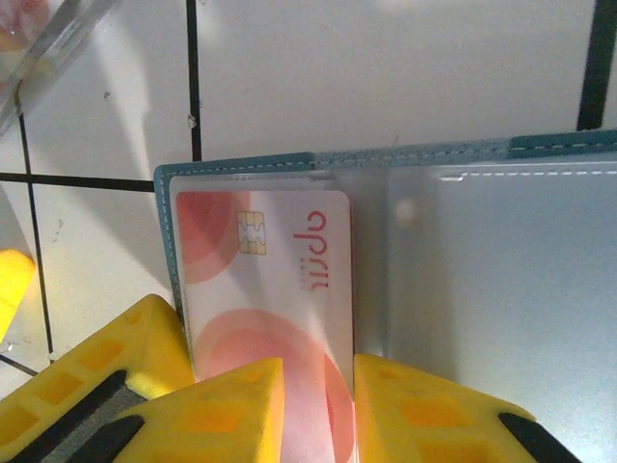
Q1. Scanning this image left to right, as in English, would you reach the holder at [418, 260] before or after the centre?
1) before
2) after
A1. 2

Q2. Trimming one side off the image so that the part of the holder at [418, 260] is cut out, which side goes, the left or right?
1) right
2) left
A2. 1

